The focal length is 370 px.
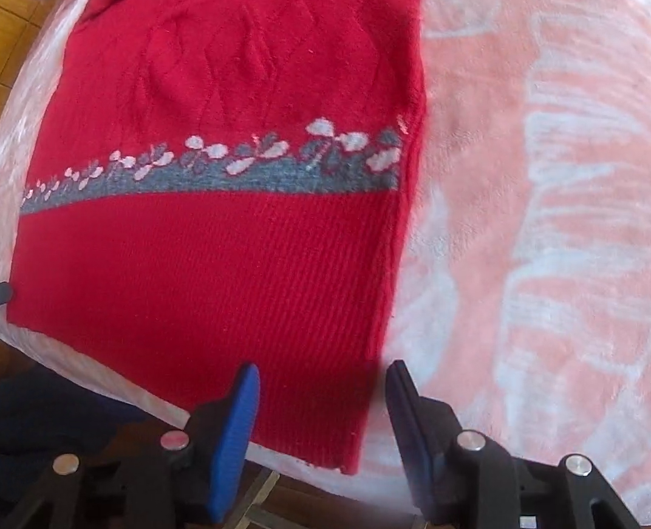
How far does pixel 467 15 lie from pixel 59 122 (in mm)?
370

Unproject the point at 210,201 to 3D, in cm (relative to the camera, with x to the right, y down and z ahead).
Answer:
(-5.8, -3.2, 18.1)

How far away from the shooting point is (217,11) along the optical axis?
21.2 cm

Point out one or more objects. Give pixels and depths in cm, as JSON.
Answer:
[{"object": "red knit sweater", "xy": [230, 83], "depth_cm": 19.2}]

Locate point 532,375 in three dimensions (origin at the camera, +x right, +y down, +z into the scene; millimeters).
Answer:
(72, 38, 112)

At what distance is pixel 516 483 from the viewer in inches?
2.33

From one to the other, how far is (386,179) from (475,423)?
98 mm

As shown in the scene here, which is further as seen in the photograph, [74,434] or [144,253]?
[74,434]

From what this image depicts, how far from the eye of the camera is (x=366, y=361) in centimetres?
13.1

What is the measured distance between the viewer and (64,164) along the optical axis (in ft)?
0.873

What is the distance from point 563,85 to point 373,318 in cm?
12.9

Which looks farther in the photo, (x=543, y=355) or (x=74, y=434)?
(x=74, y=434)

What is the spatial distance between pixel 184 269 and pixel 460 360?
135 millimetres

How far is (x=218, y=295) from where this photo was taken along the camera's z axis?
0.544ft

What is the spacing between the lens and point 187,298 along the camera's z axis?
17.4cm

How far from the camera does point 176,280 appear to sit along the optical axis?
179 mm

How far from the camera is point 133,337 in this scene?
0.611 ft

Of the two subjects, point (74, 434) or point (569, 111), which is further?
point (74, 434)
